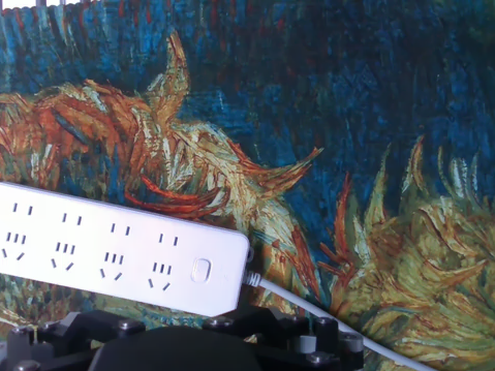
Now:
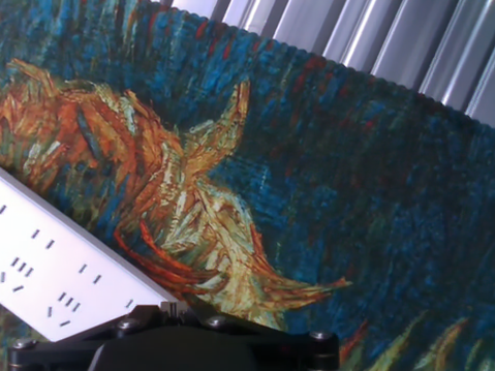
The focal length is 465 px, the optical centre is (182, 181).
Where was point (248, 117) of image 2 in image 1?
[187, 58]
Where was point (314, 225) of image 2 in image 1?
[276, 118]
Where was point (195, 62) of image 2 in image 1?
[128, 35]
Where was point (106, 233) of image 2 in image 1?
[119, 198]
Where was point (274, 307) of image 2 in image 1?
[273, 194]
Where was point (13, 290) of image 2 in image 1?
[66, 269]
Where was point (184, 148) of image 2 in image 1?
[150, 104]
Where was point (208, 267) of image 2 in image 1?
[209, 188]
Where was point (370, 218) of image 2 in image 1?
[315, 93]
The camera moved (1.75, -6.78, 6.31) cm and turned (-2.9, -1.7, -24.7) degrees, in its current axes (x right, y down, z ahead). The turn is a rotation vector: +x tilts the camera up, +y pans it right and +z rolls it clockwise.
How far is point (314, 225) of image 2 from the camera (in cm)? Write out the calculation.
Match in image 1: (276, 118)
Lens distortion: small
Without the rotation = (276, 118) rotated by (2.9, 1.7, 24.7) degrees = (314, 143)
Shift in y = 143 - 225 = -82 px
Pixels from centre = 143 - 181 = -38 px
Depth = (focal length * move down - pixels from centre * move ahead) / shift = (465 * (-6.78) - (-38) * 6.31) / (-82) = (-3152.7 - (-239.78)) / (-82) = -2912.92 / (-82) = 35.5 cm
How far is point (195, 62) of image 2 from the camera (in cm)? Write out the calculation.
Match in image 1: (128, 35)
Lens distortion: small
Without the rotation = (128, 35) rotated by (2.9, 1.7, 24.7) degrees = (213, 3)
Shift in y = 3 - 62 = -59 px
Pixels from centre = 3 - 181 = -178 px
Depth = (focal length * move down - pixels from centre * move ahead) / shift = (465 * (-6.78) - (-178) * 6.31) / (-59) = (-3152.7 - (-1123.18)) / (-59) = -2029.52 / (-59) = 34.4 cm
